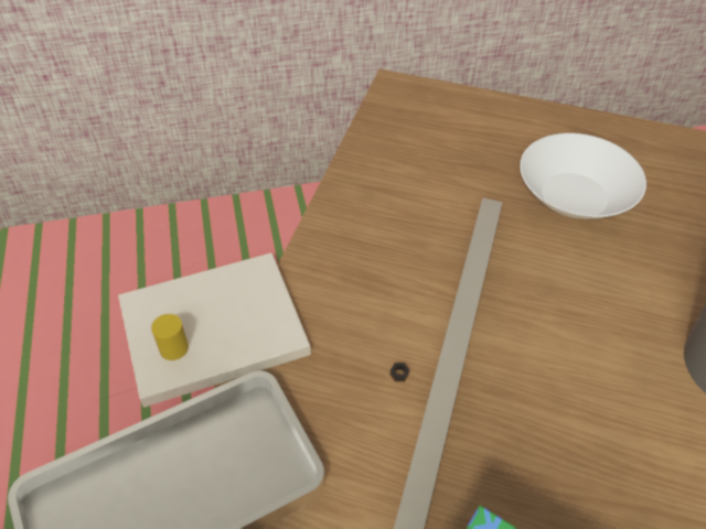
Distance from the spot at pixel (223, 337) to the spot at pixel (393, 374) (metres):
0.098
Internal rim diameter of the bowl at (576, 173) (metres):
0.081
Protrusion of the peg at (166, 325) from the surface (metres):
0.022
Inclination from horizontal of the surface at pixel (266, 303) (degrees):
0
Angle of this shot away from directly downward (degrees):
40
